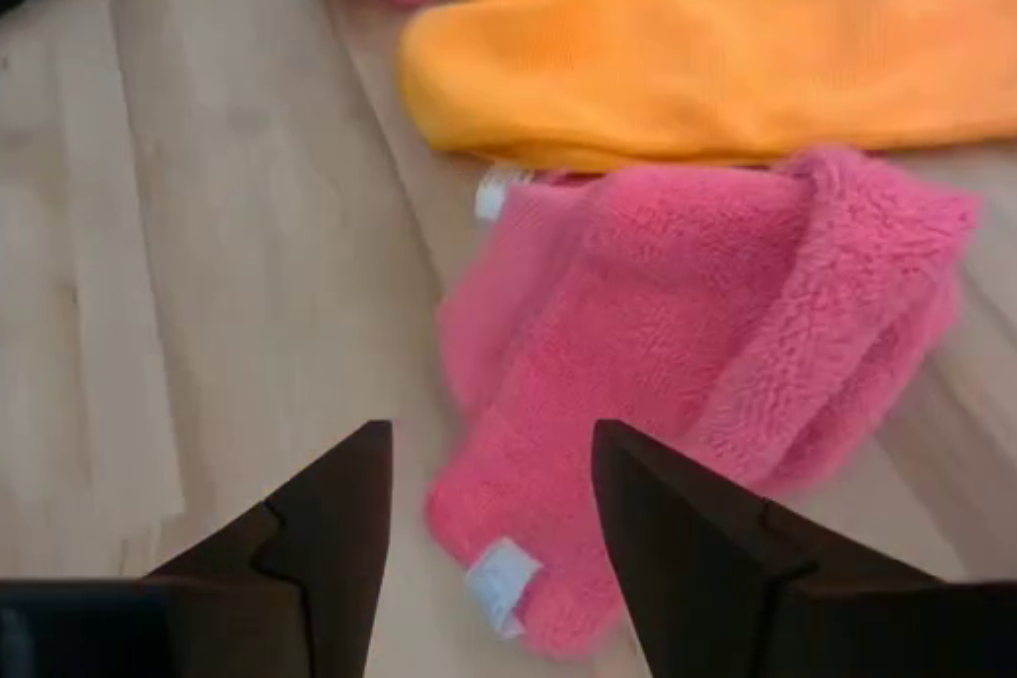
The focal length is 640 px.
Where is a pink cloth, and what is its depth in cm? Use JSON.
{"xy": [712, 304], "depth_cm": 18.0}
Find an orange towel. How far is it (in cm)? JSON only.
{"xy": [586, 73], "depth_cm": 26.9}
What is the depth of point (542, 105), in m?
0.26
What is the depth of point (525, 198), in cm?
20.4
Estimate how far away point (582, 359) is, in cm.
19.9
